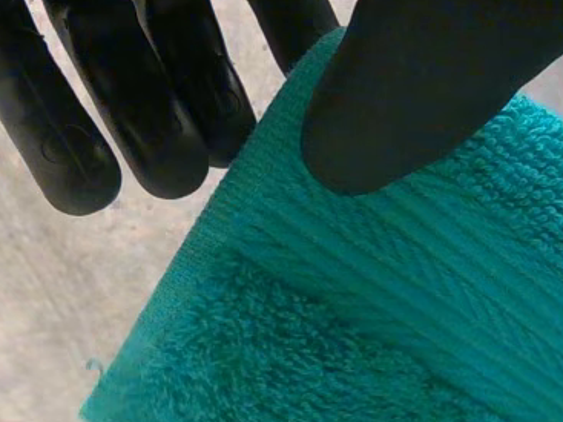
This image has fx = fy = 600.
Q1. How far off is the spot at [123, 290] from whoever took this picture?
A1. Close to 69.2 cm.

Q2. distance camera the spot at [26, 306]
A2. 64.2 cm or so.

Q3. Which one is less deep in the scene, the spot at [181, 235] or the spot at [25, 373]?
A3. Closer: the spot at [25, 373]

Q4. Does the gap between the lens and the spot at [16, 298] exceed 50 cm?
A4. yes

